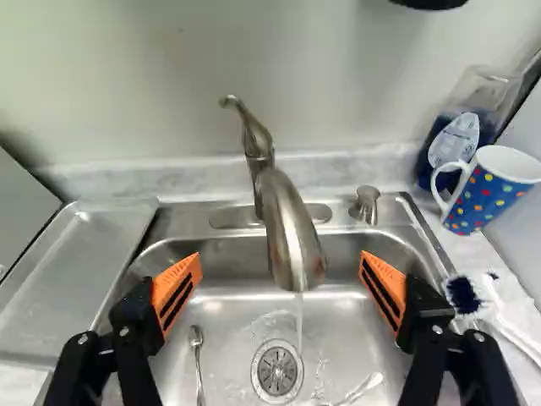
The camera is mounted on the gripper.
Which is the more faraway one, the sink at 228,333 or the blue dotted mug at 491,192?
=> sink
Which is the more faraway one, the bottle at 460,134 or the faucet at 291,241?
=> bottle
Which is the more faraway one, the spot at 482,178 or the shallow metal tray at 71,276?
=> shallow metal tray at 71,276
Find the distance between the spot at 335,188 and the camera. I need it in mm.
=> 440
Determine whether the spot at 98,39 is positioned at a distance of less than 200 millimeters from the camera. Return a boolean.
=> False
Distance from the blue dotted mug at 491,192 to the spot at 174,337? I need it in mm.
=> 632
